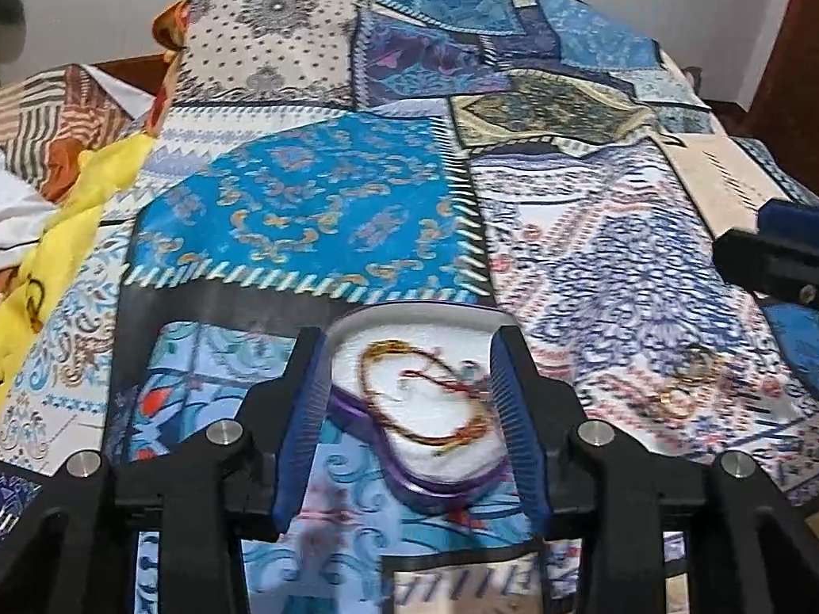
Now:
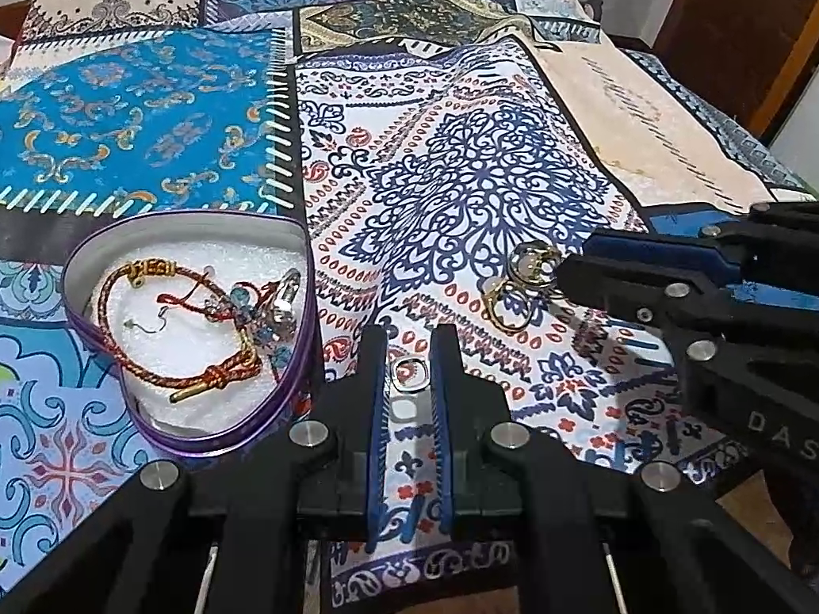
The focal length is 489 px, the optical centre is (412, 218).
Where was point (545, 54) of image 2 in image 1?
[674, 151]
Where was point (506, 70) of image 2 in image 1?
[651, 177]
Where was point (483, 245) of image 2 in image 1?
[650, 334]
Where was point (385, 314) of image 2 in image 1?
[582, 388]
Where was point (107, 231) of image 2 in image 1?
[349, 316]
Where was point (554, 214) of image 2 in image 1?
[699, 308]
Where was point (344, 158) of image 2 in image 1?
[523, 251]
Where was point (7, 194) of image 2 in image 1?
[224, 268]
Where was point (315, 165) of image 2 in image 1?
[500, 258]
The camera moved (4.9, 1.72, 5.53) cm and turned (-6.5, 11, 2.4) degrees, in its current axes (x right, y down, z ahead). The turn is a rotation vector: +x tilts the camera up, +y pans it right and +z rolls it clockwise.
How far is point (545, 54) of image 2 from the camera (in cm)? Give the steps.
Match in image 1: (674, 151)
Lens distortion: too large to triangulate
Depth ≈ 38.4 cm
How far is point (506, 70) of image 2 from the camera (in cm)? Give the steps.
Match in image 1: (651, 177)
Lens distortion: too large to triangulate
Depth ≈ 29.0 cm
